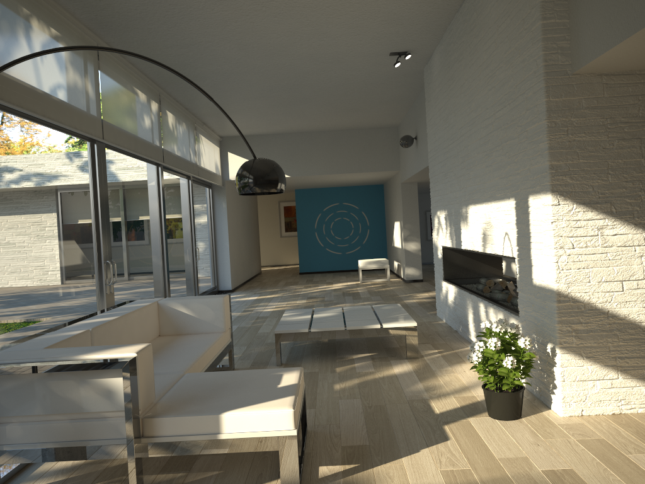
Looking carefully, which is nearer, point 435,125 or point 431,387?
point 431,387

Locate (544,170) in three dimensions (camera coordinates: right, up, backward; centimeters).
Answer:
(129, 37, -325)

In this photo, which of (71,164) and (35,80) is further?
(71,164)

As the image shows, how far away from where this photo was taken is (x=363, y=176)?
11811 mm

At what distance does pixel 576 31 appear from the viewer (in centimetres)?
309

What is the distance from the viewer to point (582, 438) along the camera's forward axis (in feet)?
9.44

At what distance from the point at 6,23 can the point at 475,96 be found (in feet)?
11.4

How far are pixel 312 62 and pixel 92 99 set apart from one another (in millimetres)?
2471

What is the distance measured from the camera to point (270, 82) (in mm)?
7137

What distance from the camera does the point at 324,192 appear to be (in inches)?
565

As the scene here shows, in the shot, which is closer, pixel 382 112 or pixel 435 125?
pixel 435 125

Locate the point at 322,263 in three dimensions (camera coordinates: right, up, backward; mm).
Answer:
(-8, -744, -14372)

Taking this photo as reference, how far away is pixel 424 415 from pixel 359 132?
8.14 m

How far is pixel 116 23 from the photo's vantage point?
4881mm

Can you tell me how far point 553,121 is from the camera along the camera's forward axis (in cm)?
319

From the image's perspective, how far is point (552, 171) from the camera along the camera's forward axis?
3.19 meters

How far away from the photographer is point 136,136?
614 cm

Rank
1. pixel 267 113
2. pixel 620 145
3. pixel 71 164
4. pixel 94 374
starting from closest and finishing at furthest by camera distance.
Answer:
1. pixel 94 374
2. pixel 620 145
3. pixel 71 164
4. pixel 267 113

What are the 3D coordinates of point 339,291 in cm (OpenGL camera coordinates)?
(31, -103, -1012)

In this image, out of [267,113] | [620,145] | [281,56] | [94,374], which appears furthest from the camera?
[267,113]

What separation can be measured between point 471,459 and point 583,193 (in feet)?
5.25

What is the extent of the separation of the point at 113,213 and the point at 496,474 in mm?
4336

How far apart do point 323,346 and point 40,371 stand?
11.1 feet
